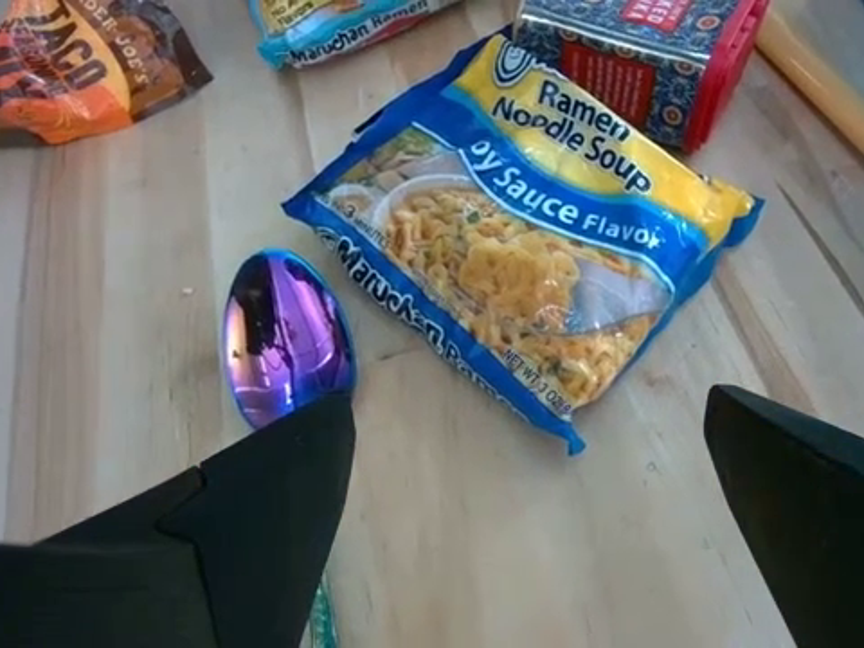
Which way, left or right, would the purple spoon near (292, 333) travel in the picture if someone kicked it straight at the blue ramen packet near (521, 252)? Answer: right
If someone looked at this image through the back of the sheet, on which side of the blue ramen packet near (521, 252) would they see the purple spoon near (292, 333), left or right? Answer: right
